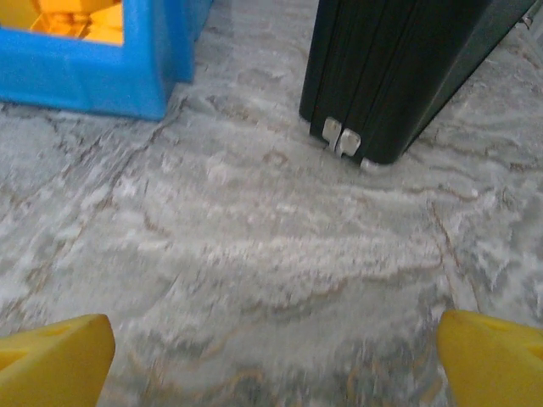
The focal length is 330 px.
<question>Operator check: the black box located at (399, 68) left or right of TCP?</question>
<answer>Right.</answer>
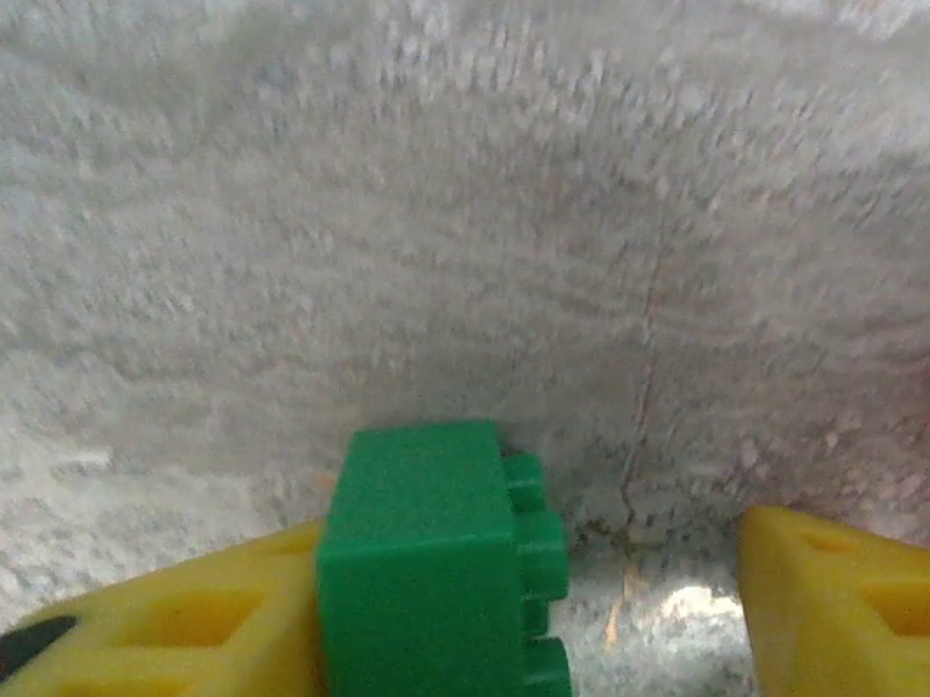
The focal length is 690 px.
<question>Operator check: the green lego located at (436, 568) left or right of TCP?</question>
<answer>Left.</answer>
